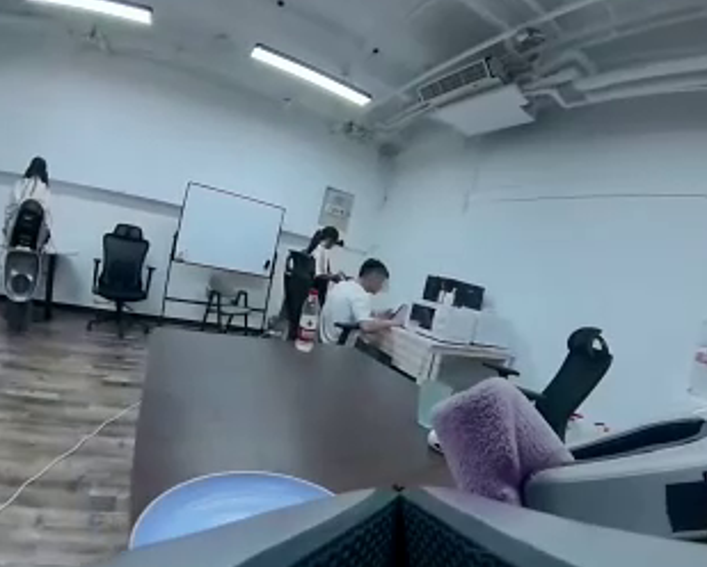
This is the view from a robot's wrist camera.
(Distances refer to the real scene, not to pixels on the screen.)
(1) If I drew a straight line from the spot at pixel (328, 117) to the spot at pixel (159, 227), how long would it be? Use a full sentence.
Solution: The spot at pixel (328, 117) and the spot at pixel (159, 227) sit about 287 cm from each other.
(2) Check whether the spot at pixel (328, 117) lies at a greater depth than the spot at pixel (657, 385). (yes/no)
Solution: yes
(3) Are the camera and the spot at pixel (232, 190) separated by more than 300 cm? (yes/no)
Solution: yes
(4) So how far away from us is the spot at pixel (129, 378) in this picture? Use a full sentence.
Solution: Looking through the camera, the spot at pixel (129, 378) is about 247 cm away.
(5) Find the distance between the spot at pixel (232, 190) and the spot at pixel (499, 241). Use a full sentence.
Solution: In the real scene, the spot at pixel (232, 190) and the spot at pixel (499, 241) are separated by 338 cm, point to point.
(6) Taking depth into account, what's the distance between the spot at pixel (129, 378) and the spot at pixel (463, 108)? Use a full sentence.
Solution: In the real scene, the spot at pixel (129, 378) and the spot at pixel (463, 108) are separated by 399 cm, point to point.
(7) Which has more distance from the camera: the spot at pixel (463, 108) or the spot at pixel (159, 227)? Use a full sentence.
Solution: Depth comparison of the spot at pixel (159, 227) and the spot at pixel (463, 108): the farther is the spot at pixel (159, 227).
